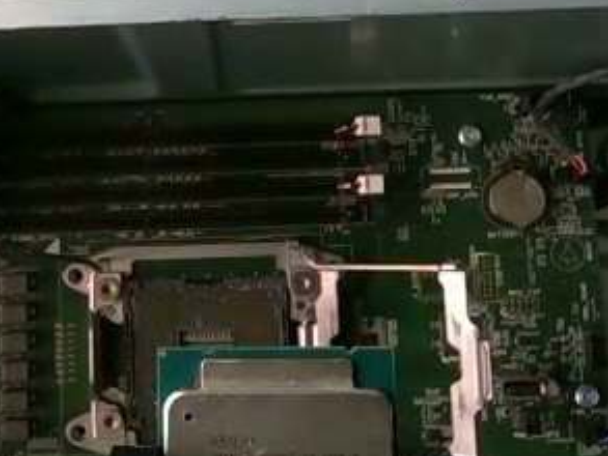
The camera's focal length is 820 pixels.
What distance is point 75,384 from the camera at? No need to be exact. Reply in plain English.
Around 298 mm.
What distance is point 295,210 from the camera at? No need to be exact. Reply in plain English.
Around 302 mm.
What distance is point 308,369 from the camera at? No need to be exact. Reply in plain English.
Around 153 mm.
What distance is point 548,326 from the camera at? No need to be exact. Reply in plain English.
Around 311 mm.
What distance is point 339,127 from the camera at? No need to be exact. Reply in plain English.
Around 302 mm.
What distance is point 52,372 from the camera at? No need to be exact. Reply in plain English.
Around 297 mm.
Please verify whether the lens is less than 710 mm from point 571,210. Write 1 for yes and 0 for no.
1
